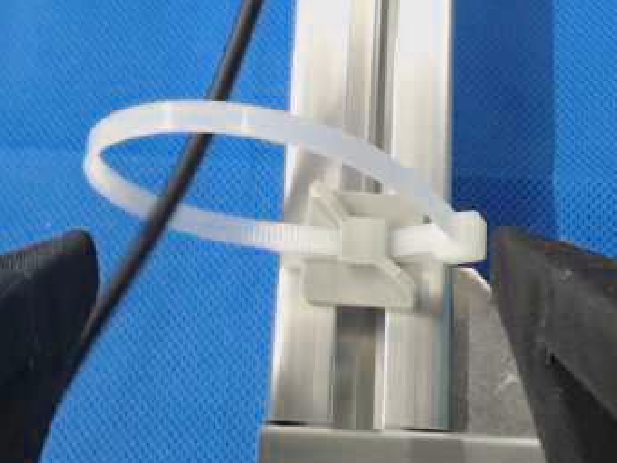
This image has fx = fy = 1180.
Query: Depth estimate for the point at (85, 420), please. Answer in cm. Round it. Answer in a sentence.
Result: It's about 22 cm away.
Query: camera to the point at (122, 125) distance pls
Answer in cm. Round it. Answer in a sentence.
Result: I'd estimate 16 cm.
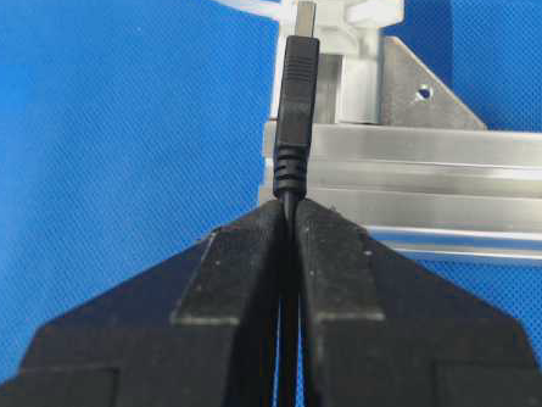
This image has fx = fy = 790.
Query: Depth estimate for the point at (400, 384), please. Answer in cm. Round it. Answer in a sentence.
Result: It's about 7 cm away.
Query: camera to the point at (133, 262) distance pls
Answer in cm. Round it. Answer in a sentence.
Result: I'd estimate 23 cm.
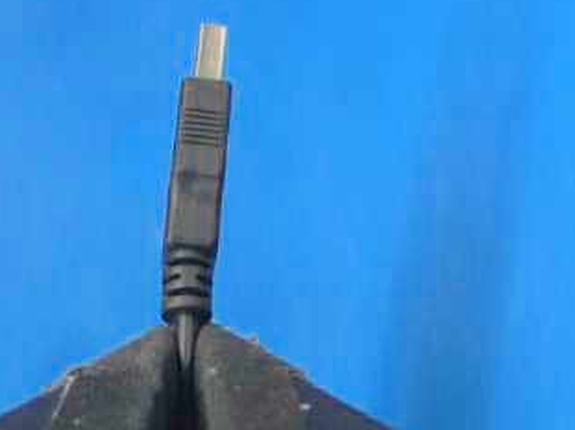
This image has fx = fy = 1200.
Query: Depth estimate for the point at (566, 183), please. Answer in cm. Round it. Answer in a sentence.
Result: It's about 25 cm away.
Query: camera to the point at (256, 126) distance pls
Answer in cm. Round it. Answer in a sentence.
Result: I'd estimate 25 cm.
